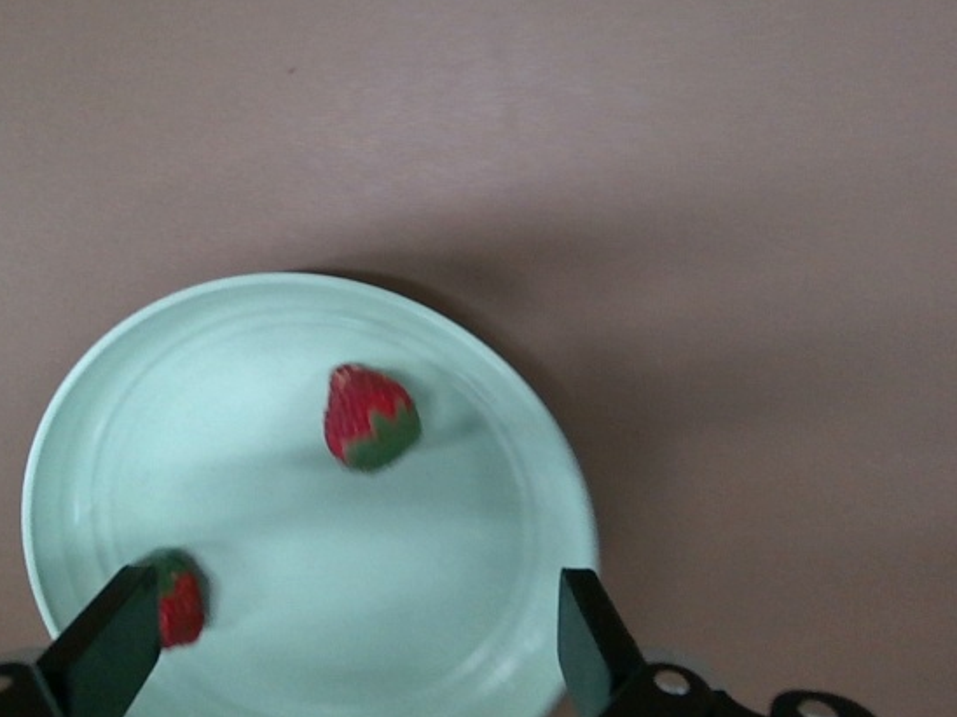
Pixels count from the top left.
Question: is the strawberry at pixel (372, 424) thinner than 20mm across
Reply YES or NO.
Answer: NO

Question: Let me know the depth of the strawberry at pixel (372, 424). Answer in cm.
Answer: 21.2cm

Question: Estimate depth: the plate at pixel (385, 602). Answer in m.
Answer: 0.248m

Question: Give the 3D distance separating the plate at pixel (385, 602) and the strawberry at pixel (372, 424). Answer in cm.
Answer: 8.0cm

